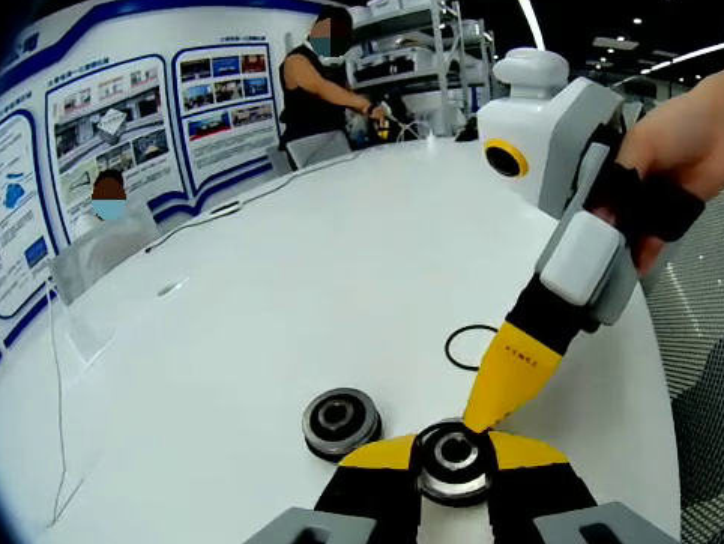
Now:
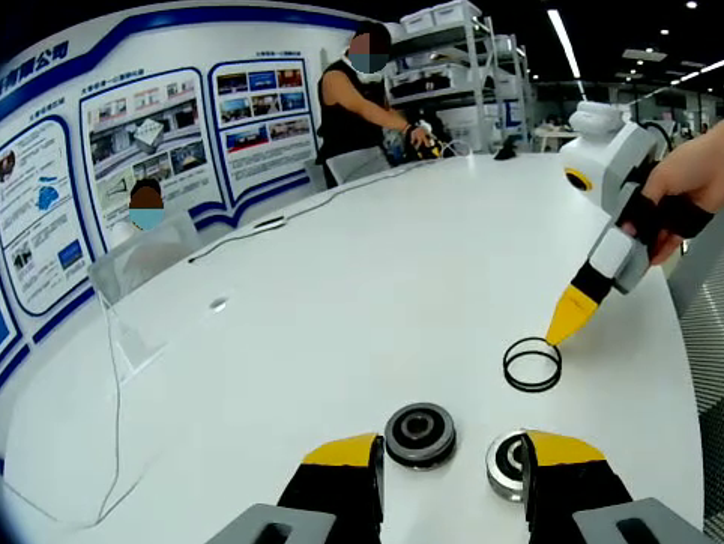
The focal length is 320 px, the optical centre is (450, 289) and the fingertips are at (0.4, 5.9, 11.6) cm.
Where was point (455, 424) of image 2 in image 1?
[381, 413]
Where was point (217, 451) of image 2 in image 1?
[155, 443]
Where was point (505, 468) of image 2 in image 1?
[433, 463]
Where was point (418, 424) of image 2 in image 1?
[337, 412]
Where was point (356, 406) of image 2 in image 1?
[297, 392]
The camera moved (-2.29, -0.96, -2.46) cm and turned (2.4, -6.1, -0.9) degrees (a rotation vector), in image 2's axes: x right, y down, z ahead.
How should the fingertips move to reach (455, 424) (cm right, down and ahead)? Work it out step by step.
Match in image 1: (381, 413)
Lens distortion: too large to triangulate
Estimated depth ~ 19.7 cm
Right of the camera ~ 0.4 cm
Down from the camera ~ 8.9 cm
From the fingertips = (right, down, depth) - fingertips = (0.4, 8.9, 19.7) - (0.4, 5.9, 11.6) = (0.0, 3.0, 8.1) cm
Between the fingers? no
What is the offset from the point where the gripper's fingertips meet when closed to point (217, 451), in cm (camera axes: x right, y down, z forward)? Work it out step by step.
Match in image 1: (155, 443)
Lens distortion: too large to triangulate
Estimated depth ~ 17.6 cm
Right of the camera ~ -18.2 cm
Down from the camera ~ 12.7 cm
From the fingertips = (right, down, depth) - fingertips = (-18.2, 12.7, 17.6) - (0.4, 5.9, 11.6) = (-18.6, 6.8, 6.0) cm
Between the fingers? no
